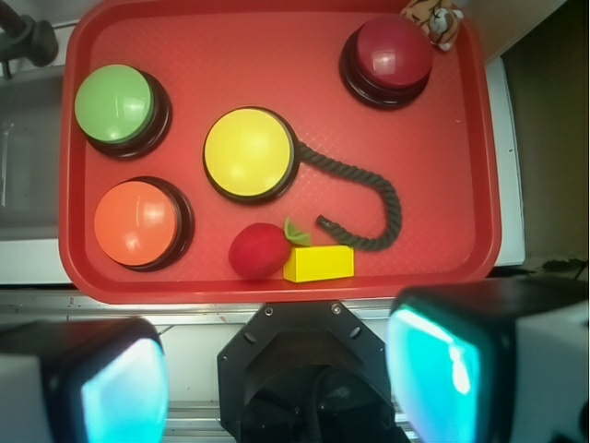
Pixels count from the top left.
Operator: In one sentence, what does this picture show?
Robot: A red tray seen from above holds several colourful domed buttons, a dark rope, a yellow block and a few small toys, with the robot's gripper at the bottom of the view.
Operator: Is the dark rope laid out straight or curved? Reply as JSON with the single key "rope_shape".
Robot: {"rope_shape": "curved"}
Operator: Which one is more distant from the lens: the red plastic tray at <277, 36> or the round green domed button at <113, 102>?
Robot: red plastic tray
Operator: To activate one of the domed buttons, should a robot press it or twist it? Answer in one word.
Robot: Press
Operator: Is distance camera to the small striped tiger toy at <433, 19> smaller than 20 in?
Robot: Yep
